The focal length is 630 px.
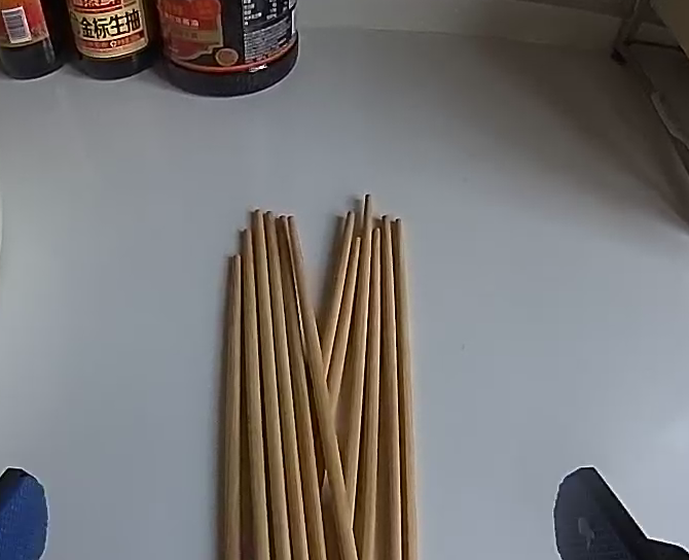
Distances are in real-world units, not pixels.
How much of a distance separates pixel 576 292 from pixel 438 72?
0.688ft

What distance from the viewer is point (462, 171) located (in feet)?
1.327

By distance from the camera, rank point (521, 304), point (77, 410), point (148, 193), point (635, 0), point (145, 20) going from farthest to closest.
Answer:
1. point (635, 0)
2. point (145, 20)
3. point (148, 193)
4. point (521, 304)
5. point (77, 410)

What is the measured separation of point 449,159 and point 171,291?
0.656ft

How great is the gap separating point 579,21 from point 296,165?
295 millimetres

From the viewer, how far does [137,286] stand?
335 mm

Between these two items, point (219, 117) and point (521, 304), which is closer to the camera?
point (521, 304)

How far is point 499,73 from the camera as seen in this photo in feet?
1.559

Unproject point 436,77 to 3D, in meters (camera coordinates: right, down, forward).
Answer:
(0.071, -0.154, 0.463)

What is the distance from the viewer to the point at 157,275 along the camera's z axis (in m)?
0.340

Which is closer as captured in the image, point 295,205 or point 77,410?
point 77,410

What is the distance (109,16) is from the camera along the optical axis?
0.394m

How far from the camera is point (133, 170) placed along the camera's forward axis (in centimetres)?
38.7

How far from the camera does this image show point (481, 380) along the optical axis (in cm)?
31.8

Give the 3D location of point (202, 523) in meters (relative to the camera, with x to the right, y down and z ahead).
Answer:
(-0.063, 0.109, 0.264)

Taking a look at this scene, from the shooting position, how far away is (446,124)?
431mm

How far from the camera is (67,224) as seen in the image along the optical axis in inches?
14.06

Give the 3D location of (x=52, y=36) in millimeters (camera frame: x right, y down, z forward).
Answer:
(-218, -189, 421)

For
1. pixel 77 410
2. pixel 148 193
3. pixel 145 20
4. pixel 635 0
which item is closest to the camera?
pixel 77 410

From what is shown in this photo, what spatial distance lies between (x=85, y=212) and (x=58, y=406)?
0.129 metres

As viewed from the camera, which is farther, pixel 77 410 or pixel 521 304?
pixel 521 304

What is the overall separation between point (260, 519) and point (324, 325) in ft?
0.349

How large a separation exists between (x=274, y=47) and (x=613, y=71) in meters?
0.297
